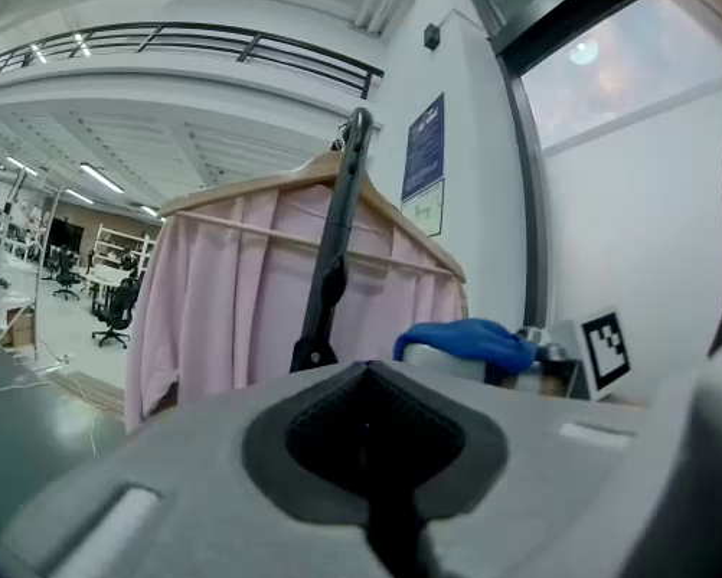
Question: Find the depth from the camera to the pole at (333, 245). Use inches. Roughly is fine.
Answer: 7 inches.

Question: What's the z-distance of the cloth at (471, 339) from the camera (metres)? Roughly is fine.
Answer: 0.14 metres.

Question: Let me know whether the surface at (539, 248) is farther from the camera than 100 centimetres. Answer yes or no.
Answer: No.

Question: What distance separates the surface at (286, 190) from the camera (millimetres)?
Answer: 264 millimetres.

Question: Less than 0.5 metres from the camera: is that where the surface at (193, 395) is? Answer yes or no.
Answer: Yes.

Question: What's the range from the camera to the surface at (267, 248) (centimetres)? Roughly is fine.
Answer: 26 centimetres.

